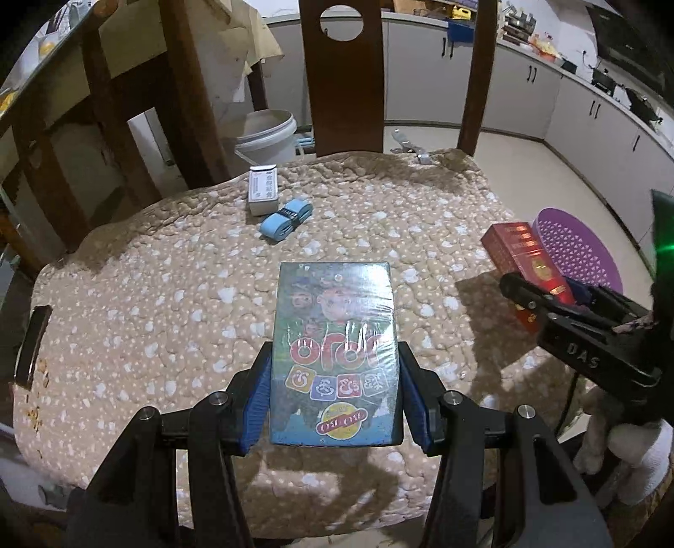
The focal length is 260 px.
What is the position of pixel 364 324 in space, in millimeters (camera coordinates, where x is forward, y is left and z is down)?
(110, -12, 19)

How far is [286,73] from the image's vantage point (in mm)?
1028

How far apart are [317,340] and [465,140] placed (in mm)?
362

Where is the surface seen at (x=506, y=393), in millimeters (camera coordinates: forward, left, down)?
(157, -134, 90)

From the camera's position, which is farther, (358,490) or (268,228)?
(268,228)

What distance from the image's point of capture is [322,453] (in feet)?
0.479

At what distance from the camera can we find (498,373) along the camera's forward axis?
169mm

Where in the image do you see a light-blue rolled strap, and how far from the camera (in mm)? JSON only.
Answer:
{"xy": [287, 217], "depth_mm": 274}

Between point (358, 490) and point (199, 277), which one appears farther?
point (199, 277)

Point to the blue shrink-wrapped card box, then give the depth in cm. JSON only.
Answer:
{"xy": [335, 354], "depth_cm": 10.3}

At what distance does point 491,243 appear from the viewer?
17.7cm

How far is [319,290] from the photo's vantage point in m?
0.117

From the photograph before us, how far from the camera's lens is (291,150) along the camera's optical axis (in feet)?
2.736

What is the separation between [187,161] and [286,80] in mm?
1183

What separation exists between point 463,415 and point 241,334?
0.604 feet

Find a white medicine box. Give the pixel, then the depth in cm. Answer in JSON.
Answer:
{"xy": [263, 190], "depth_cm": 27.3}

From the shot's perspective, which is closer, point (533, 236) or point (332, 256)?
point (533, 236)

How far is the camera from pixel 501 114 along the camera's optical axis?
1.297m

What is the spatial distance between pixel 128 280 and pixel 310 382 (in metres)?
0.303

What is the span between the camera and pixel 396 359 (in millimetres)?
102
